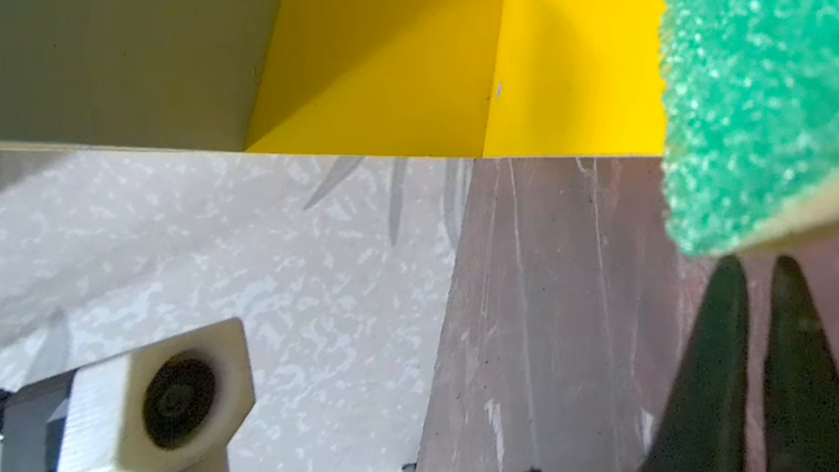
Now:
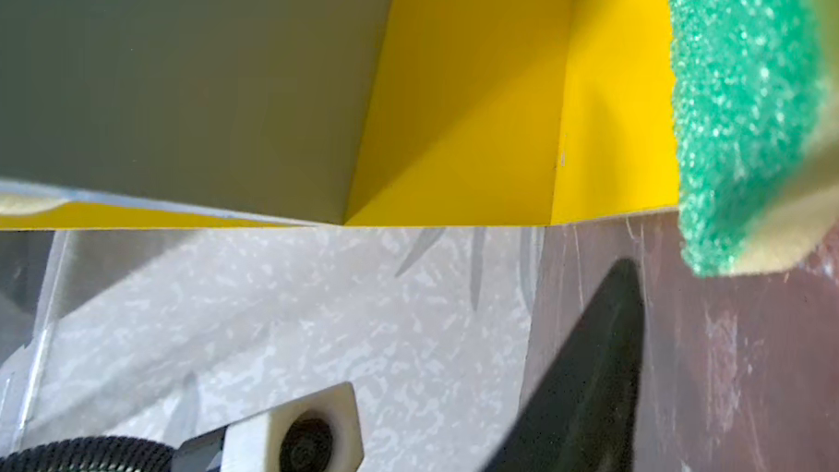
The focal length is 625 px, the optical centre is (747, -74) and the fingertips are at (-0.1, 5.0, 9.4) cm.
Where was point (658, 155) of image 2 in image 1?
[634, 96]
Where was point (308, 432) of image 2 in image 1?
[183, 375]
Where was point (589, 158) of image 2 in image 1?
[534, 89]
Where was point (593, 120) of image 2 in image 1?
[541, 48]
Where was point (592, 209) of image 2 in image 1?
[537, 145]
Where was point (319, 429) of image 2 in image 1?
[197, 371]
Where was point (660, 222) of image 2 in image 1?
[625, 162]
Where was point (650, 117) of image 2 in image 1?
[630, 48]
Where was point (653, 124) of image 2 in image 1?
[634, 56]
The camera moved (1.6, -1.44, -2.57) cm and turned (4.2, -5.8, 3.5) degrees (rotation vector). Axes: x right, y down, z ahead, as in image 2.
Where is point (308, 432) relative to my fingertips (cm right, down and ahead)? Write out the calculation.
In image 1: (183, 375)
Lens distortion: small, but non-square pixels can throw off triangulation
Depth by eye: about 21.0 cm
Right of the camera: about -14.8 cm
Down from the camera: about 16.0 cm
Offset = (right, down, depth) - fingertips = (-14.8, 16.0, 21.0) - (-0.1, 5.0, 9.4) = (-14.7, 11.0, 11.6) cm
Between the fingers? no
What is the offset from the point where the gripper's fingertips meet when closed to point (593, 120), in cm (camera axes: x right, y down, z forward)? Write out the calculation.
In image 1: (541, 48)
Lens distortion: small, but non-square pixels can throw off triangulation
Depth by eye: about 34.0 cm
Right of the camera: about -8.4 cm
Down from the camera: about 9.9 cm
Offset = (right, down, depth) - fingertips = (-8.4, 9.9, 34.0) - (-0.1, 5.0, 9.4) = (-8.3, 4.9, 24.6) cm
Between the fingers? no
